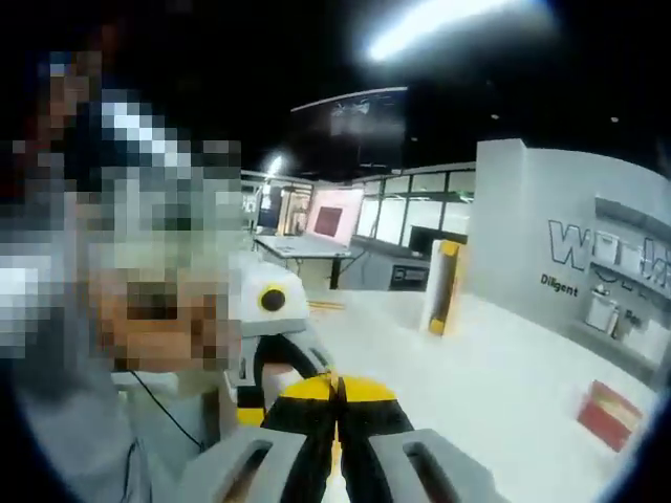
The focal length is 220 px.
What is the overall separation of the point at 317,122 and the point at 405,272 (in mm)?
1944

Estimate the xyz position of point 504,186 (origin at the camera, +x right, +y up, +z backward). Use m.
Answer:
(2.117, 1.081, -2.073)

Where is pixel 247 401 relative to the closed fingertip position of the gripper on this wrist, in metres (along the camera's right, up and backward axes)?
(-0.087, -0.055, -0.024)

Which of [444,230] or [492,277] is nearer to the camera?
[492,277]

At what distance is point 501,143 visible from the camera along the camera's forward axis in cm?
196.7

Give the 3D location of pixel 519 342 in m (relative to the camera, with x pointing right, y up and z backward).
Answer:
(0.582, -0.230, -0.506)

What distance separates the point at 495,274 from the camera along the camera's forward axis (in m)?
2.274

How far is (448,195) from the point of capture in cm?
335.5

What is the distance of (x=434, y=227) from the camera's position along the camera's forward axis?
3.628 metres

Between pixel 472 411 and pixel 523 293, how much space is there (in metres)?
2.617

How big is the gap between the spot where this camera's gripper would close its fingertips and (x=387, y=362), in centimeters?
29.5

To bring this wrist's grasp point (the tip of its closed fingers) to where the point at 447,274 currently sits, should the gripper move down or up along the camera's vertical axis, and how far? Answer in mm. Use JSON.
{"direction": "up", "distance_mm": 47}

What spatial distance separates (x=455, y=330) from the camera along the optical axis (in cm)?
56.8

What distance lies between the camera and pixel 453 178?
3222 mm

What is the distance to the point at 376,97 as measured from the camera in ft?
2.001

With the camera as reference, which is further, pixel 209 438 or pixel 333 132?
pixel 333 132

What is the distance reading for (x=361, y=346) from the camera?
0.433 metres

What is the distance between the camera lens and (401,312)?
655 mm

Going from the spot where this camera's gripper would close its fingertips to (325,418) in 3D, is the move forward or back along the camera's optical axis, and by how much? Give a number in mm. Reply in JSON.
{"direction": "back", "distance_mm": 61}

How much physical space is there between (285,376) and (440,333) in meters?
0.414

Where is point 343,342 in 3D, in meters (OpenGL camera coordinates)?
(0.010, -0.148, -0.442)

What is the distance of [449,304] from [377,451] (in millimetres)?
548

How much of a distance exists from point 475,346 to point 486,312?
0.401 meters

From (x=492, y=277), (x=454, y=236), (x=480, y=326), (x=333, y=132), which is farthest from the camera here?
(x=454, y=236)

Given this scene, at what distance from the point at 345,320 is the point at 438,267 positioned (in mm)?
271

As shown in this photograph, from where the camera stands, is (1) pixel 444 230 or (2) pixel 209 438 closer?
(2) pixel 209 438

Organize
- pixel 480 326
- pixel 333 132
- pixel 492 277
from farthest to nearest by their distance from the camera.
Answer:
pixel 492 277, pixel 333 132, pixel 480 326
